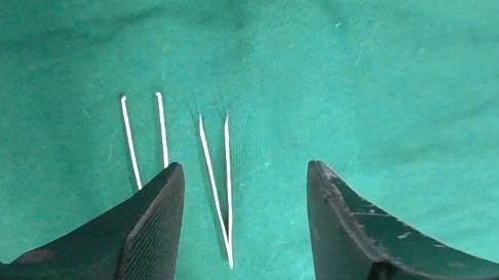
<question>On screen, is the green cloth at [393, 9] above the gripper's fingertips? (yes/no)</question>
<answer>yes</answer>
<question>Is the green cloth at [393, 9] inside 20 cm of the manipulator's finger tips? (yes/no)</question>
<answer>yes</answer>
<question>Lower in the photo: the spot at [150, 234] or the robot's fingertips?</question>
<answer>the spot at [150, 234]</answer>
